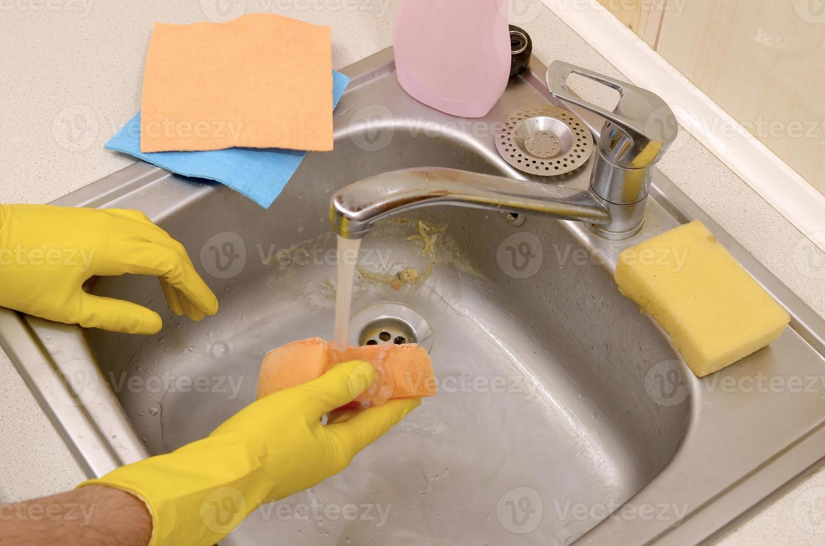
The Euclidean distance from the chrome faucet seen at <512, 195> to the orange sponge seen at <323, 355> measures 0.178 m.
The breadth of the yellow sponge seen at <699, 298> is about 0.069 m.
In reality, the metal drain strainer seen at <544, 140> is 0.074 m wide.
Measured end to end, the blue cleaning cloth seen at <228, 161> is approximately 0.145 m.
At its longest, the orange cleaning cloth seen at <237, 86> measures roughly 0.145 m.
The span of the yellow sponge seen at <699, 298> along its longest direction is 0.112 m.
